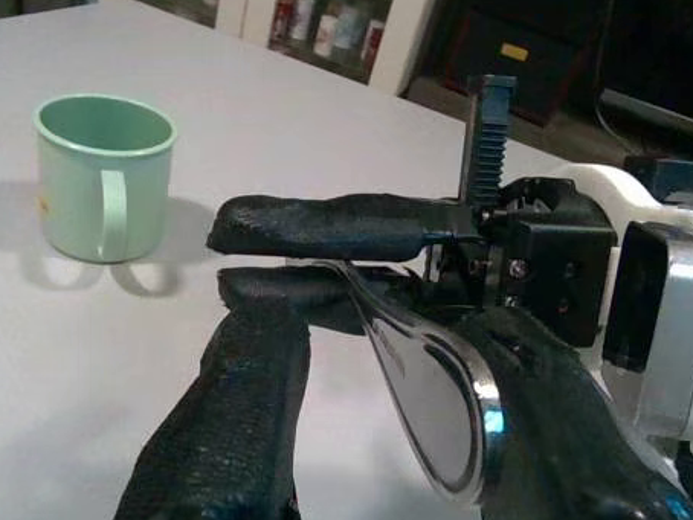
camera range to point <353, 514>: 28.8 cm
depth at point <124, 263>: 39.5 cm
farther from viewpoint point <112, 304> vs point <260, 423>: point <112, 304>
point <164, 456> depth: 6.2 cm
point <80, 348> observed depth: 32.9 cm
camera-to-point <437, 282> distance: 17.3 cm
